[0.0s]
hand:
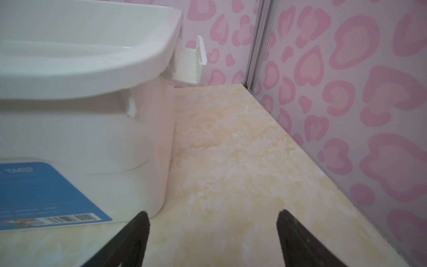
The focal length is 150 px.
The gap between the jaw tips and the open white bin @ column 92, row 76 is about 9.0 cm.
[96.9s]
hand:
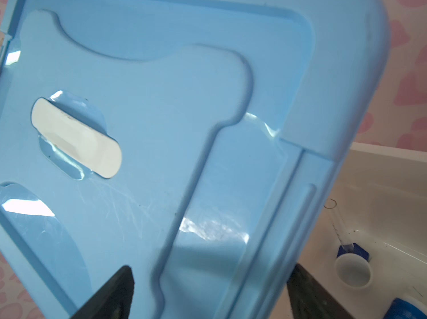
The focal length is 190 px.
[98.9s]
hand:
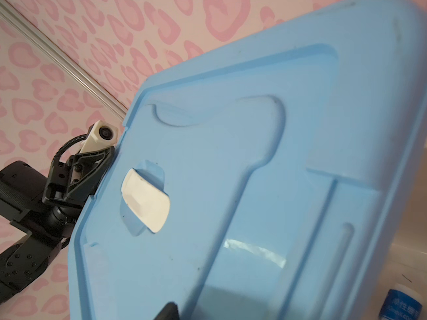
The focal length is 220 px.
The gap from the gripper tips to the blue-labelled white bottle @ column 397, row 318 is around 24.2 cm.
